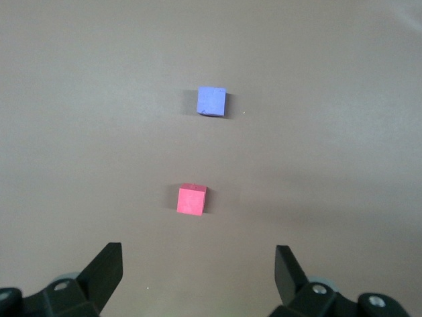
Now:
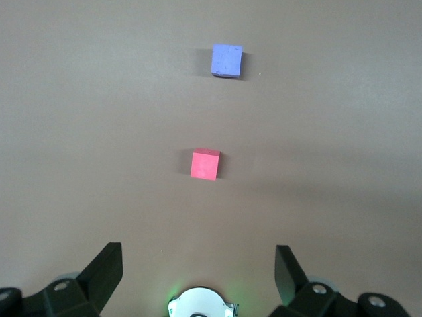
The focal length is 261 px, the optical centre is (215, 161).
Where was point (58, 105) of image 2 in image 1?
[49, 142]
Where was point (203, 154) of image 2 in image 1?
[189, 189]
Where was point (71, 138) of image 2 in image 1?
[60, 173]
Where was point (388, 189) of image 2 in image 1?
[373, 223]
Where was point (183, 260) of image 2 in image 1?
[169, 298]
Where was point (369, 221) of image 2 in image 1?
[356, 255]
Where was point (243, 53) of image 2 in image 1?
[228, 94]
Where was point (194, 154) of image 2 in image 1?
[180, 189]
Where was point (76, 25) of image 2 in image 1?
[71, 68]
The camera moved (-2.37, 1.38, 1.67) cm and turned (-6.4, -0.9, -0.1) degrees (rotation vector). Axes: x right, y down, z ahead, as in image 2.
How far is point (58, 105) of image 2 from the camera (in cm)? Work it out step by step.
In image 1: (49, 142)
Lens distortion: small
Corrected for the turn = (49, 142) rotated by (6.4, 0.9, 0.1) degrees = (52, 112)
Parallax in y = 112 - 105 = 7 px, too small to triangulate
Depth: about 64.6 cm
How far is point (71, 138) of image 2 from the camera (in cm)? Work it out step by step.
In image 1: (60, 173)
Lens distortion: small
Corrected for the turn = (60, 173) rotated by (6.4, 0.9, 0.1) degrees = (65, 144)
Parallax in x = 65 - 71 = -6 px, too small to triangulate
Depth: about 66.3 cm
